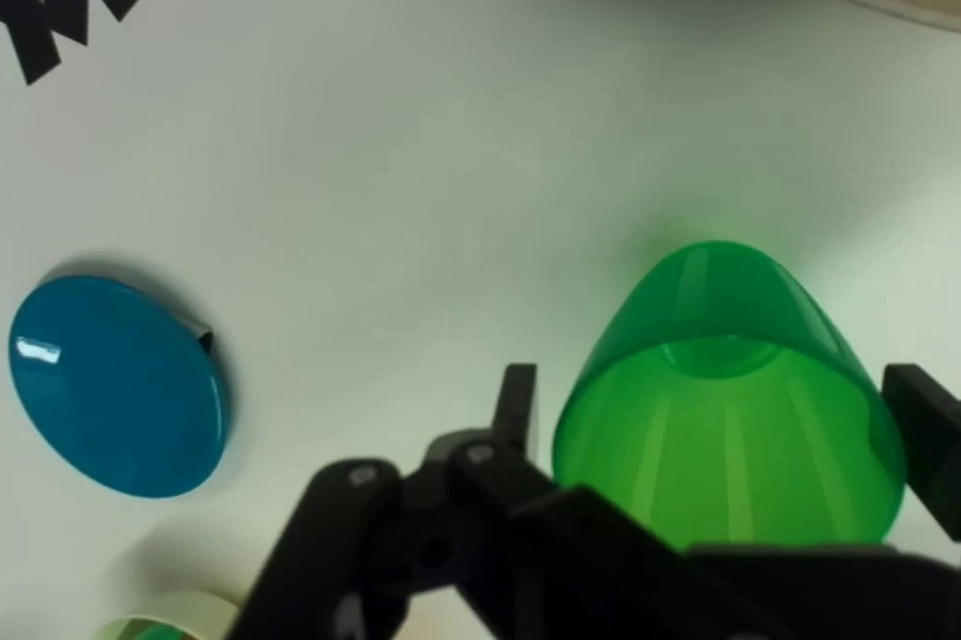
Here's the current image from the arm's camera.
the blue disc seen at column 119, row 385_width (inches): 4
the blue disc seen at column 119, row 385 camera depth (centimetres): 28
